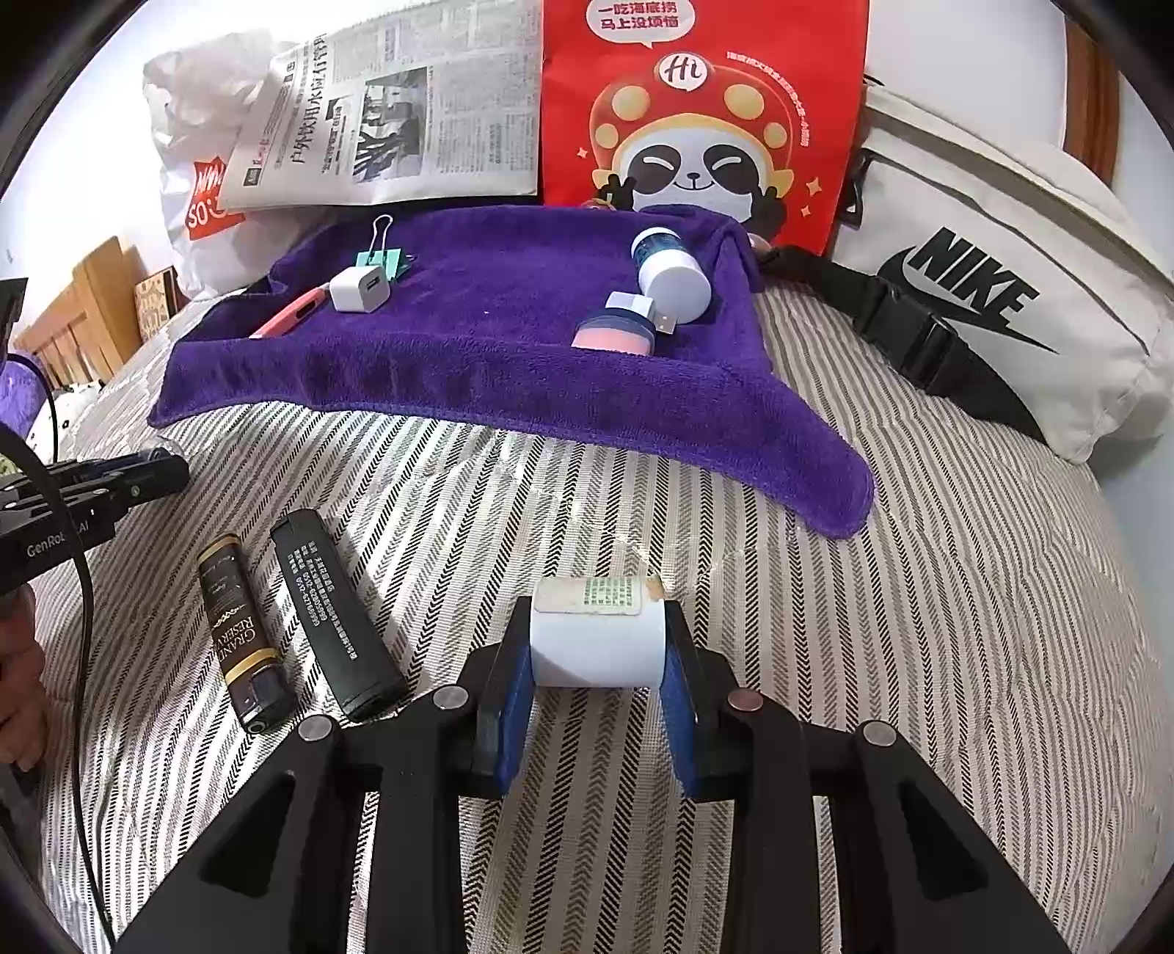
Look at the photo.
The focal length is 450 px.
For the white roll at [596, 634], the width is 1.2 inches.
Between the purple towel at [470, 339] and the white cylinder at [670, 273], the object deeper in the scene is the white cylinder.
